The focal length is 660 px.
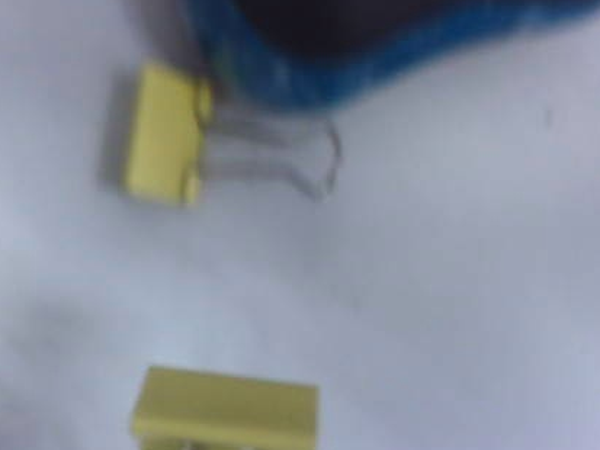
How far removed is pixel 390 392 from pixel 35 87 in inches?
3.89

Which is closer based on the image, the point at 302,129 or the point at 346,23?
the point at 346,23

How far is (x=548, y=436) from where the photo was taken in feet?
0.497

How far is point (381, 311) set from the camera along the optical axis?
0.145 meters

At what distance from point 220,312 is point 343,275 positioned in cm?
2.8

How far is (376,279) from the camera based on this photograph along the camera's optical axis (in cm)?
14.5

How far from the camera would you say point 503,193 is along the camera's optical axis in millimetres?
149

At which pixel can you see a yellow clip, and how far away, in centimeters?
(225, 428), 8.6 centimeters

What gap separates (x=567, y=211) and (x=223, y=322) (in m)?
0.080

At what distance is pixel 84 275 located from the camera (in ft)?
0.441

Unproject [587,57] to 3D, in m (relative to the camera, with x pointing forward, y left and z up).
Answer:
(0.151, -0.063, 0.037)

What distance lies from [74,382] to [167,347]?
20 mm

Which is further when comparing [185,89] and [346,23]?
[185,89]

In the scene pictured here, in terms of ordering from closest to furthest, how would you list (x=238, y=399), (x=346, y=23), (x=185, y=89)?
(x=238, y=399) → (x=346, y=23) → (x=185, y=89)

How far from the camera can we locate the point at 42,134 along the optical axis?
0.436ft

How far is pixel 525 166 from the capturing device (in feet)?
0.490

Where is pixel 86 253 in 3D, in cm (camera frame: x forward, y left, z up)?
(13.5, 4.4, -0.6)

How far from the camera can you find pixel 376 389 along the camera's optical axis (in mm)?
145
